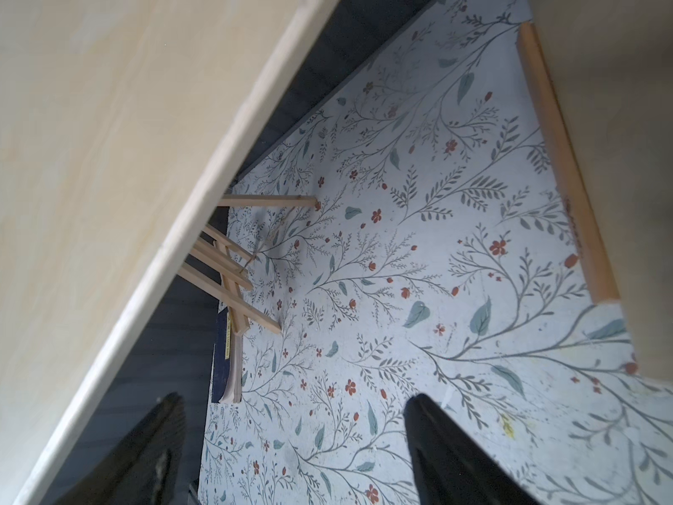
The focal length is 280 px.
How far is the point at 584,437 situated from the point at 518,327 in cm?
7.0

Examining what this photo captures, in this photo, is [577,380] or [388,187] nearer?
[577,380]

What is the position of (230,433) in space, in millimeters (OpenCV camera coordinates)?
(-217, 341, 552)

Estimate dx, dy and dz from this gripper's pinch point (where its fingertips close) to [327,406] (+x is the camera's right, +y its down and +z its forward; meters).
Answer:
(-0.002, 0.141, 0.285)

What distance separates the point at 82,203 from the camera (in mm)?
103

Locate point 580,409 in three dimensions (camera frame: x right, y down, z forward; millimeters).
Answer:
(162, 98, 217)

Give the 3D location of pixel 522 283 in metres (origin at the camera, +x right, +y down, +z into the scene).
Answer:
(0.148, 0.023, 0.253)

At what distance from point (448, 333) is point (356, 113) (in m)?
0.323

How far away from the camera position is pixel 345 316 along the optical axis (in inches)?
15.29

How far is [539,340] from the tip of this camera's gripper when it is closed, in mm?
218

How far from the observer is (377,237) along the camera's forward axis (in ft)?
1.224

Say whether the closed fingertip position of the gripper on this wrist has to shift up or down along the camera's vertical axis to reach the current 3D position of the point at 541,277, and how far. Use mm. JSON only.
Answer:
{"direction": "up", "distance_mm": 31}

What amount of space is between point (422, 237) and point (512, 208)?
3.32 inches

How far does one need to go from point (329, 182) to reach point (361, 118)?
0.100 meters

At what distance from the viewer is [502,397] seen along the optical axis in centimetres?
24.7

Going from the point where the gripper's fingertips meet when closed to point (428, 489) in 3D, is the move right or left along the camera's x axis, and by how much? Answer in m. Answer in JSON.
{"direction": "right", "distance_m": 0.039}

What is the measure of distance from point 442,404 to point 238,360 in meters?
0.422

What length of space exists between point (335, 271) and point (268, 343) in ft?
0.661

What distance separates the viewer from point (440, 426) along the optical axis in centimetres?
8.5

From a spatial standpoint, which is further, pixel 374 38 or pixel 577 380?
pixel 374 38

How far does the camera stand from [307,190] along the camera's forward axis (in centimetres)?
50.4

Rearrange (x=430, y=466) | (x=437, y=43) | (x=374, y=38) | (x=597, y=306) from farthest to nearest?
(x=374, y=38), (x=437, y=43), (x=597, y=306), (x=430, y=466)

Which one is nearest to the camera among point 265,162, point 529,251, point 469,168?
point 529,251

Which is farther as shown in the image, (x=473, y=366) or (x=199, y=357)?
(x=199, y=357)

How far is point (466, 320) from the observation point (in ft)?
0.909

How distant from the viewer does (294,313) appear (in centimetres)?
46.8

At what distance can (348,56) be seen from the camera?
1.524 feet
